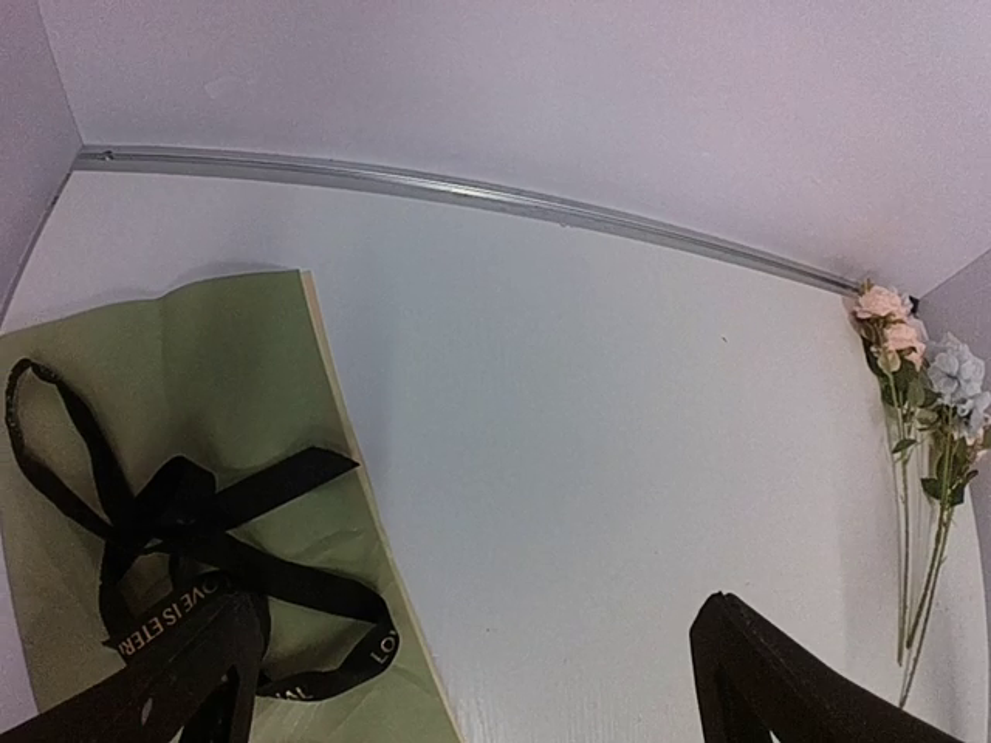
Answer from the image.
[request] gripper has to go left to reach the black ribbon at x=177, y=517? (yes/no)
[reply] Yes
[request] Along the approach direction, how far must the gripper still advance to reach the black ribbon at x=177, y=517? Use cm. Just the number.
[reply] 14.7
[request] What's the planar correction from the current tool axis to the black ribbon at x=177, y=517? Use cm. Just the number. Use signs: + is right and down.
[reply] -18.9, 11.9
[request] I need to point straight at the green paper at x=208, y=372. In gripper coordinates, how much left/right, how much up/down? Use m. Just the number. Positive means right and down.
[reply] -0.191, 0.062
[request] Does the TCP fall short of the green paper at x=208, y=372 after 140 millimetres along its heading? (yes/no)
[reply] Yes
